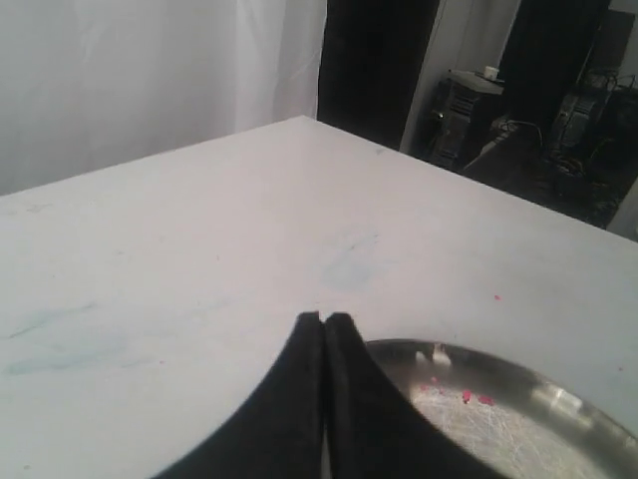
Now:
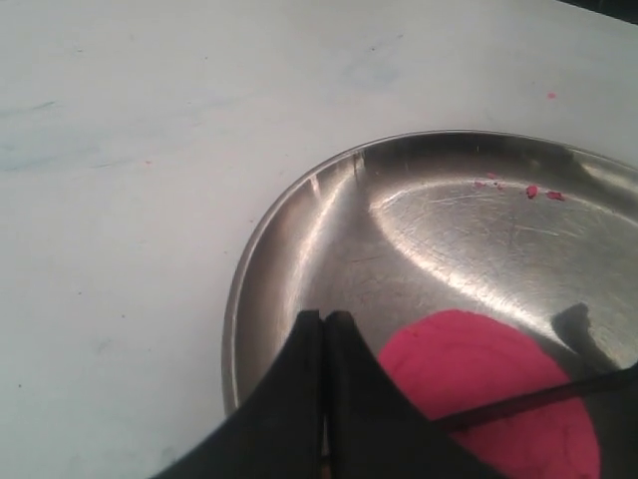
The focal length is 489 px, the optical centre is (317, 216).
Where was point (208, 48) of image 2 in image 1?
[221, 248]
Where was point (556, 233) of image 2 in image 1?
[482, 437]
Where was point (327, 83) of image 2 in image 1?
[313, 282]
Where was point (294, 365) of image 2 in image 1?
on the gripper
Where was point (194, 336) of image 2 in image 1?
out of view
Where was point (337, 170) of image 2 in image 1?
hidden
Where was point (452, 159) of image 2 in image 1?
[402, 364]
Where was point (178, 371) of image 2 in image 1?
out of view
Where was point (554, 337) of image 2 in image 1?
out of view
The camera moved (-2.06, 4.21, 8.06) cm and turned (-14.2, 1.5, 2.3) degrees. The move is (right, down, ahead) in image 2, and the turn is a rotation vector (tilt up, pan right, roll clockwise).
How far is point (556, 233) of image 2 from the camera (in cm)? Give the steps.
Same point in image 1: (482, 437)
Lens distortion: small
Corrected for the turn = (482, 437) rotated by (14.2, -1.5, -2.3) degrees = (462, 296)
Disparity in x = 462 - 556 = -94 px
Pixels from centre = 462 - 317 = 145 px
Depth = (focal length × move right - pixels from centre × move ahead) / disparity = (489 × (-2.06) - 145 × 8.06) / (-94) = (-1007.34 - 1168.7) / (-94) = -2176.04 / (-94) = 23.1 cm
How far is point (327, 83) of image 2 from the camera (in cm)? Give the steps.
Same point in image 1: (313, 282)
Lens distortion: small
Corrected for the turn = (313, 282) rotated by (14.2, -1.5, -2.3) degrees = (300, 161)
Disparity in y = 161 - 83 = 78 px
Pixels from centre = 161 - 216 = -55 px
Depth = (focal length × move down - pixels from centre × move ahead) / disparity = (489 × 4.21 - (-55) × 8.06) / 78 = (2058.69 - (-443.3)) / 78 = 2501.99 / 78 = 32.1 cm
